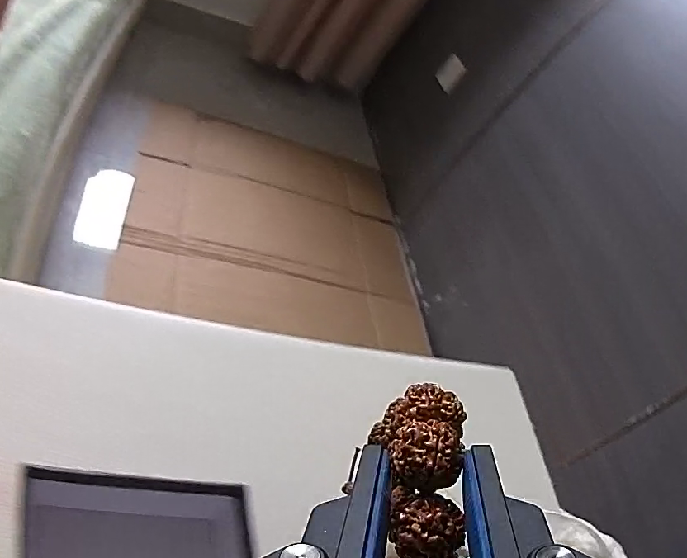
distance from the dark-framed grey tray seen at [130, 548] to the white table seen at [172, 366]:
0.115 m.
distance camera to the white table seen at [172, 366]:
0.296 m.
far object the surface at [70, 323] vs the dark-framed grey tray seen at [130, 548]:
The surface at [70, 323].
